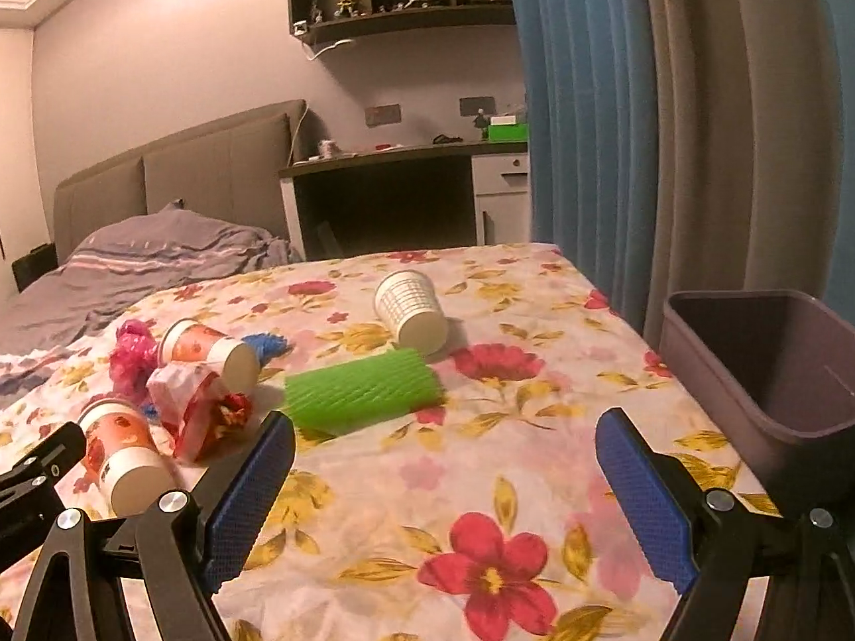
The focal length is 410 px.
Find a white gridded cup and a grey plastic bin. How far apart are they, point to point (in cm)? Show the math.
White gridded cup: pixel (407, 305), depth ≈ 38.6 cm
Grey plastic bin: pixel (761, 380), depth ≈ 40.1 cm
Offset across the image ≈ 44.8 cm
Depth offset = 40.1 - 38.6 = 1.5 cm
Straight-line distance = √(offset across the image² + depth offset²) = √(44.8² + 1.5²) = 44.8 cm
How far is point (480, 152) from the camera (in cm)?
139.3
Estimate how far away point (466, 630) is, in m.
0.151
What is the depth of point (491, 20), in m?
1.580
